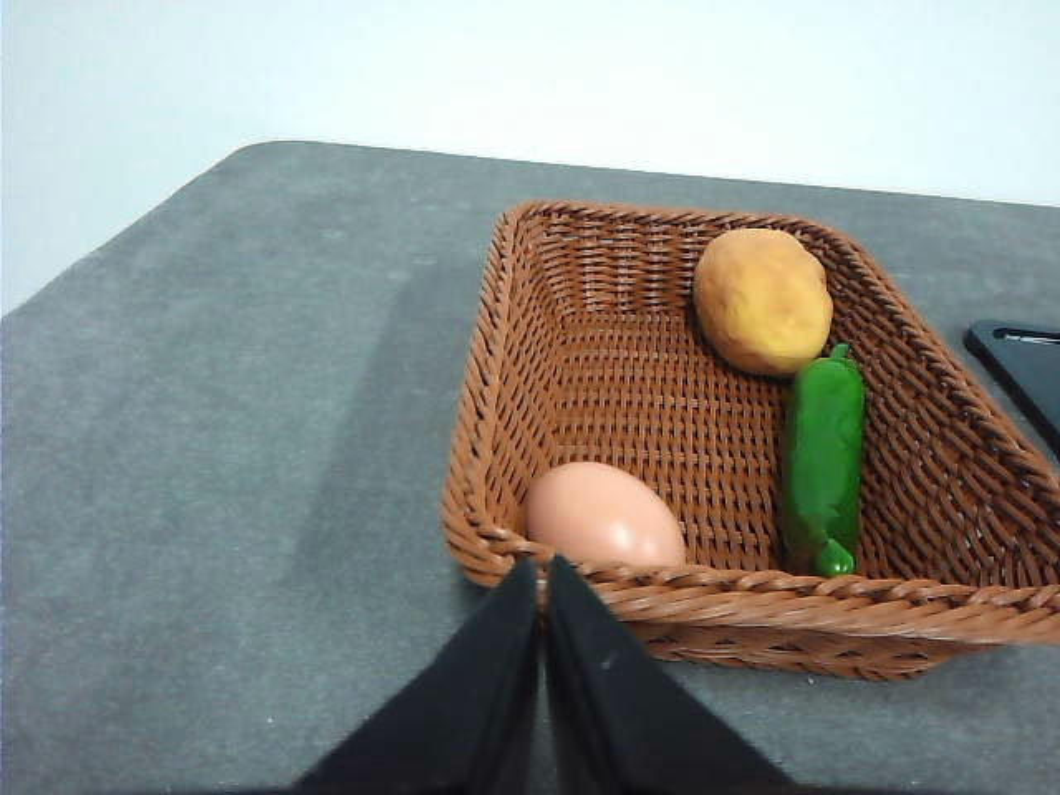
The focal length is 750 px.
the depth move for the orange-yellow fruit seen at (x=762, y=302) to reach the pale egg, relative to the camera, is closer
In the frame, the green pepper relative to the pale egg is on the right.
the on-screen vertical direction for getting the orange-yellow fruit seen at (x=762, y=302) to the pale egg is down
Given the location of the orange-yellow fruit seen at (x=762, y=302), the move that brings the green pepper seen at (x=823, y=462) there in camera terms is 0.4 cm left, 7.0 cm up and 6.4 cm forward.
